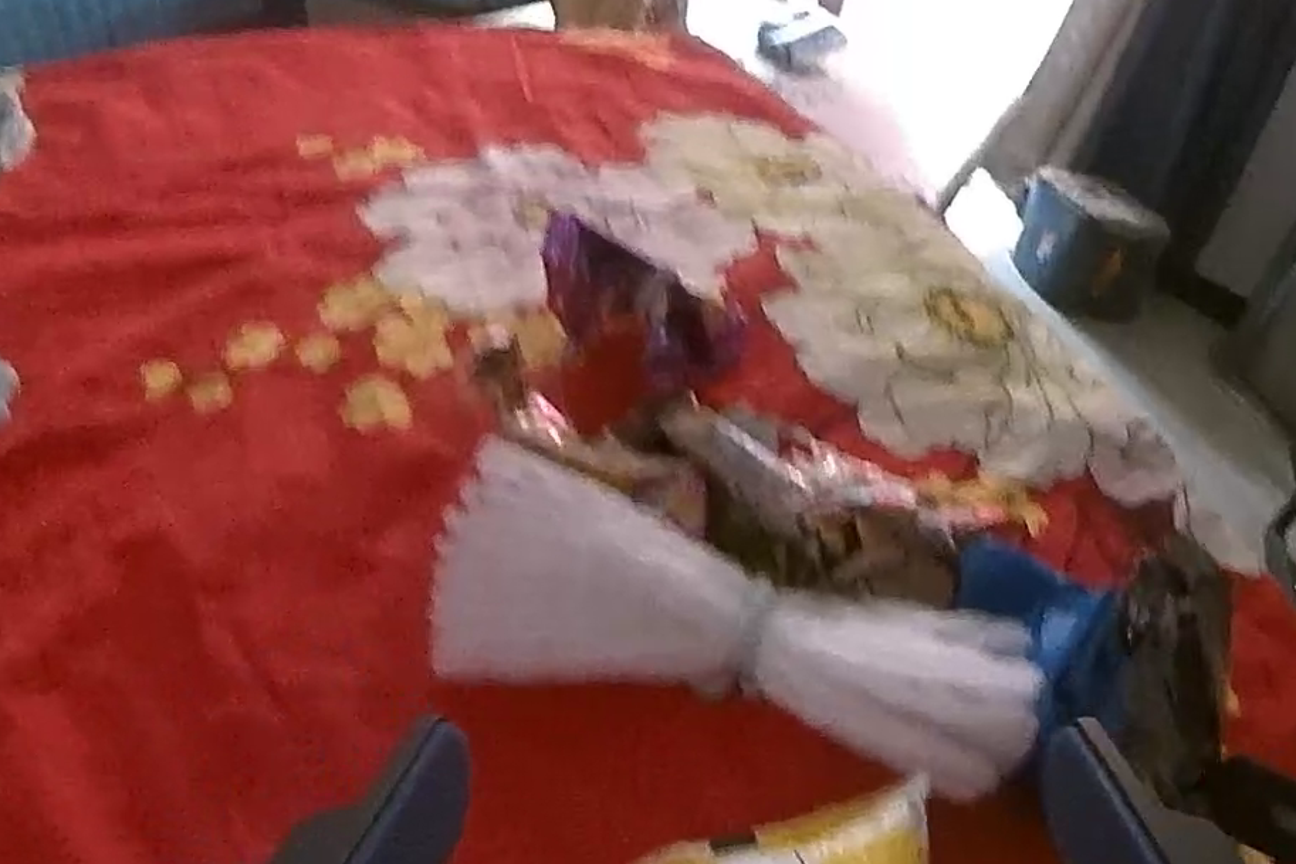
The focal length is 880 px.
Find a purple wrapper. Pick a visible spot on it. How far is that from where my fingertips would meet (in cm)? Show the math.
Where the fingertips would meet: pixel (760, 731), depth ≈ 13.1 cm
Purple wrapper: pixel (598, 280), depth ≈ 27.0 cm
Ahead = object depth - fingertip depth = 27.0 - 13.1 = 13.9 cm
Right of the fingertips ≈ -5.2 cm
Down from the fingertips ≈ -10.7 cm
Straight-line distance = sqrt(ahead^2 + right^2 + down^2) = sqrt(13.9^2 + (-5.2)^2 + (-10.7)^2) = 18.3 cm
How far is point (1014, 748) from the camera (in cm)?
18.3
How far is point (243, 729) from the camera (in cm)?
16.1
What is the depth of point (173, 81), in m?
0.391
